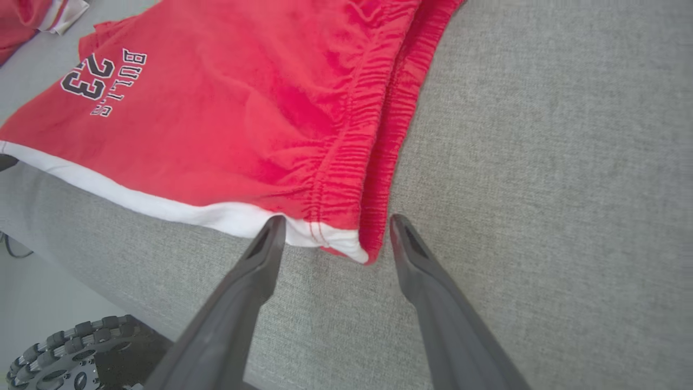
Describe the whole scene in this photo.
A red garment with white trim and dark printed lettering lies on a grey fabric-like surface, with part of another red item at the top left corner. Two dark gripper fingers reach in from the bottom, on either side of the garment's nearest corner. At the lower left, beyond the edge of the surface, there is a dark object with a chunky, ridged rim.
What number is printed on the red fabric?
23
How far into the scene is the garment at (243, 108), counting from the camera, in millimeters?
Approx. 149 mm
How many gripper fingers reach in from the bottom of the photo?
Two
